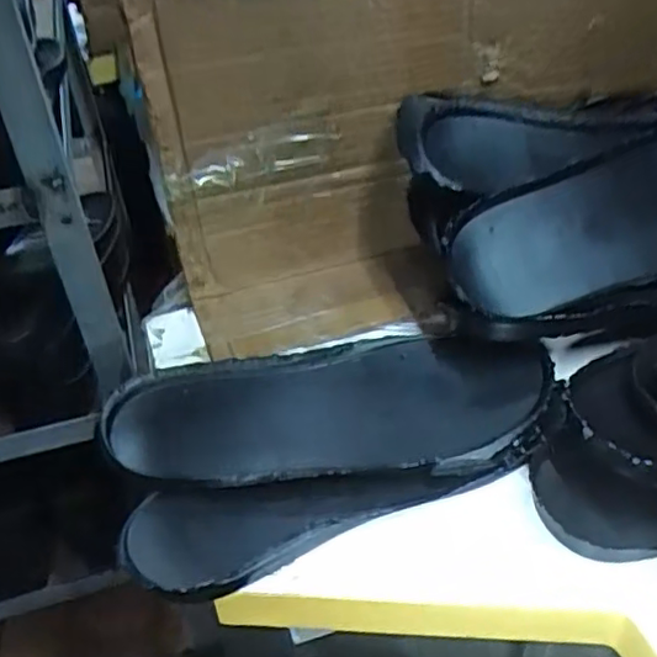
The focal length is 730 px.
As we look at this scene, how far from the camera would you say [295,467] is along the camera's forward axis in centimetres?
42.9

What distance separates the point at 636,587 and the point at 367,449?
0.202 meters

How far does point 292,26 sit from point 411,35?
91mm

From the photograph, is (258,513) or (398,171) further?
(398,171)

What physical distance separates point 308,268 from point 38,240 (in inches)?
11.25

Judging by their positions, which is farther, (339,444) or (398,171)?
(398,171)

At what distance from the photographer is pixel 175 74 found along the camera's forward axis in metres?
0.583

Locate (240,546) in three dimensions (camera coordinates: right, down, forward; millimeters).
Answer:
(-48, 121, 407)

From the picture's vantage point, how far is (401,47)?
0.565 meters

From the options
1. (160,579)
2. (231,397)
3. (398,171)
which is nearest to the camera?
(160,579)

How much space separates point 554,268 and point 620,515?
186 mm

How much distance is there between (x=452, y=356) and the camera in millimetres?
505

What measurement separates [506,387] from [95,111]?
113.5cm

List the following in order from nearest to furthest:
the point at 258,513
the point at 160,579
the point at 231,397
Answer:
1. the point at 160,579
2. the point at 258,513
3. the point at 231,397

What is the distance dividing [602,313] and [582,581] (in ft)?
0.591

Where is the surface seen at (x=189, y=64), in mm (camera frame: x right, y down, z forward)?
(-103, -197, 556)

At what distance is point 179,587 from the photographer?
1.258 ft

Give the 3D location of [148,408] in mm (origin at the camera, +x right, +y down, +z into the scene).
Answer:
(-115, 52, 476)

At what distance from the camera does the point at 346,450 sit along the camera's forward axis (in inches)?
17.53

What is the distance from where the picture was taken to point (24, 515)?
0.784 metres

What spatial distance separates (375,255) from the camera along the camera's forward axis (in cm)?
64.0

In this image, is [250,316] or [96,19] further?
[96,19]

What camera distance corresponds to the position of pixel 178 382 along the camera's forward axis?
496 millimetres
